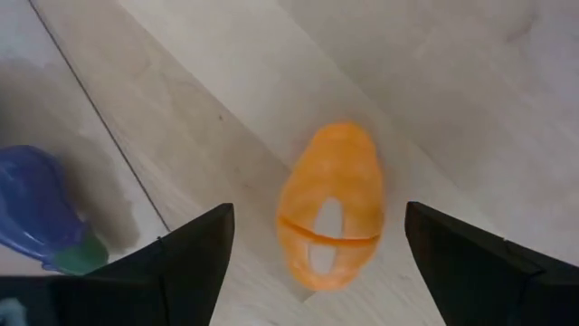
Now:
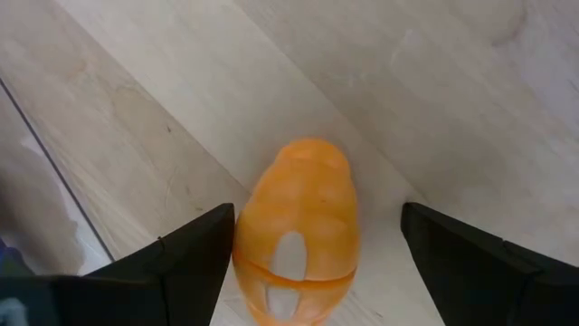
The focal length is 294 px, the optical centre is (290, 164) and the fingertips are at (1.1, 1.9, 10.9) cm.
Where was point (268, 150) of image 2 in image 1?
[307, 133]
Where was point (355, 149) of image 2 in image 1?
[380, 129]
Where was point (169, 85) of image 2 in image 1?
[222, 79]
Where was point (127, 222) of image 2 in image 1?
[182, 199]
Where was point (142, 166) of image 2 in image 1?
[196, 150]
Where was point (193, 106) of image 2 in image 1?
[242, 96]
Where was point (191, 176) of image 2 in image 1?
[240, 158]
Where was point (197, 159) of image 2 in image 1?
[246, 143]
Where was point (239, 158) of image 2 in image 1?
[282, 142]
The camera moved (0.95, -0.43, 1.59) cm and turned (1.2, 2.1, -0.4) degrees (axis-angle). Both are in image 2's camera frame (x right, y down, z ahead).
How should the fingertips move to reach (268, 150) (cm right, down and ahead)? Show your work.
In image 1: (307, 133)
Lens distortion: small
Without the rotation = (307, 133) rotated by (-1.2, -2.1, 0.4) degrees = (296, 139)
Disparity in x = 296 − 268 = 28 px
Pixels from centre = 296 − 290 = 6 px
Depth = (focal length × move right − pixels from centre × move ahead) / disparity = (294 × 0.95 − 6 × 1.59) / 28 = (279.3 − 9.54) / 28 = 269.76 / 28 = 9.6 cm
Right of the camera = (x − centre x) × depth / focal length = (268 − 290) × 9.6 / 294 = -0.7 cm
Down from the camera = (y − centre y) × depth / focal length = (150 − 164) × 9.6 / 294 = -0.5 cm
From the fingertips = (right, down, depth) − fingertips = (-0.7, -0.5, 9.6) − (1.1, 1.9, 10.9) = (-1.8, -2.4, -1.3) cm
Would closing now pinch that exact spot? no
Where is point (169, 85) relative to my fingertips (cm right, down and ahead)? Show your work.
In image 1: (222, 79)
Lens distortion: small
Without the rotation = (222, 79) rotated by (-1.2, -2.1, 0.4) degrees = (212, 84)
Disparity in x = 212 − 169 = 43 px
Pixels from centre = 212 − 290 = -78 px
Depth = (focal length × move right − pixels from centre × move ahead) / disparity = (294 × 0.95 − (-78) × 1.59) / 43 = (279.3 − (-124.02)) / 43 = 403.32 / 43 = 9.4 cm
Right of the camera = (x − centre x) × depth / focal length = (169 − 290) × 9.4 / 294 = -3.9 cm
Down from the camera = (y − centre y) × depth / focal length = (85 − 164) × 9.4 / 294 = -2.5 cm
From the fingertips = (right, down, depth) − fingertips = (-3.9, -2.5, 9.4) − (1.1, 1.9, 10.9) = (-5.0, -4.4, -1.5) cm
Would closing now pinch that exact spot? no
